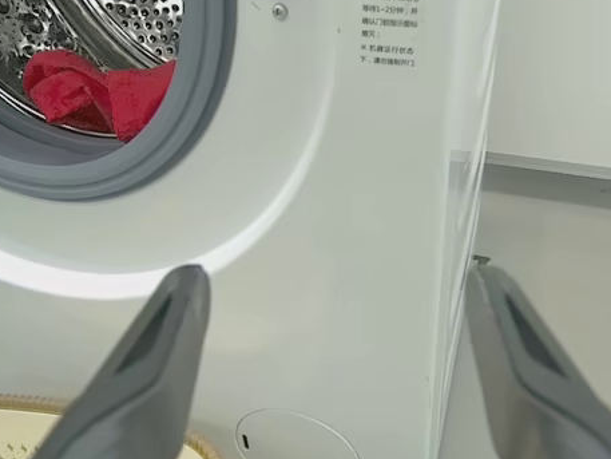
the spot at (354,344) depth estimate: 17.2 inches
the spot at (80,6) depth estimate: 26.9 inches
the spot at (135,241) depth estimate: 18.5 inches
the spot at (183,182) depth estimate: 16.9 inches
